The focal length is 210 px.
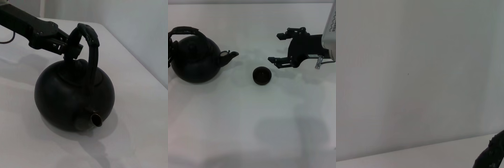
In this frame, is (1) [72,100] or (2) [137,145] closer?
(1) [72,100]

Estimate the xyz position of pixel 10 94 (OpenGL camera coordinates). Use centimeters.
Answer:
(-12.9, -1.9, -38.5)

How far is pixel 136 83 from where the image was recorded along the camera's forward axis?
19.36 inches

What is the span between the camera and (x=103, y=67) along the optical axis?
523 mm

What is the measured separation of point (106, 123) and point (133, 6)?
1.232 ft

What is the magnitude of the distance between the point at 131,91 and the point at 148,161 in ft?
0.581

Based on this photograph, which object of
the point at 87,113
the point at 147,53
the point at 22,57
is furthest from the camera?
the point at 147,53

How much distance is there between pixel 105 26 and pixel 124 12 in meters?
0.126

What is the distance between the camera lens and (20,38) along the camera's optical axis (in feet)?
1.845

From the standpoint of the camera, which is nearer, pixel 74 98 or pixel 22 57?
pixel 74 98

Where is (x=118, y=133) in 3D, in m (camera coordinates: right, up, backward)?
(0.059, -0.084, -0.355)

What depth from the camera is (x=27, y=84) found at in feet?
1.362

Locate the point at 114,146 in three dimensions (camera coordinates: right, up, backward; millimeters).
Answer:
(47, -99, -331)

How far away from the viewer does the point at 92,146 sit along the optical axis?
0.325 m

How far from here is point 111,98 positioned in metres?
0.332

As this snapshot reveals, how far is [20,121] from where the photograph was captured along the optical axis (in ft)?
1.114

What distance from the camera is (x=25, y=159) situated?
0.948 ft

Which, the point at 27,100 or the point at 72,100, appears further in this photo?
the point at 27,100

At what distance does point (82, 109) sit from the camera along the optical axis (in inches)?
11.62

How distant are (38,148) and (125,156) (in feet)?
0.425

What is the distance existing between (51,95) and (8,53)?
23.4 centimetres

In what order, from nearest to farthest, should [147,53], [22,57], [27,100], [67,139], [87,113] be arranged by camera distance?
1. [87,113]
2. [67,139]
3. [27,100]
4. [22,57]
5. [147,53]

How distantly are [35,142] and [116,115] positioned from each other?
0.506ft
